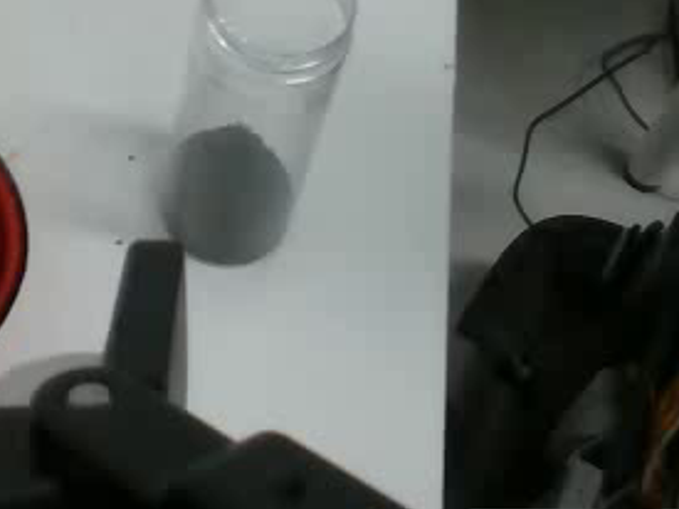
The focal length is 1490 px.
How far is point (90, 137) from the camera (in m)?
0.755
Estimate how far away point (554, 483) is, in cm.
109.3
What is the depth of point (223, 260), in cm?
72.2
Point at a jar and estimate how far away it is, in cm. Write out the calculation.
Location: (275, 28)
Edge pixels: (186, 84), (324, 116)
Size in pixels = √((324 − 186)² + (116 − 84)²) = 142 px
Physical size ≈ 6.0 cm
Depth = focal length × physical size ÷ size in pixels = 1490 × 6.0 ÷ 142 = 63.0 cm
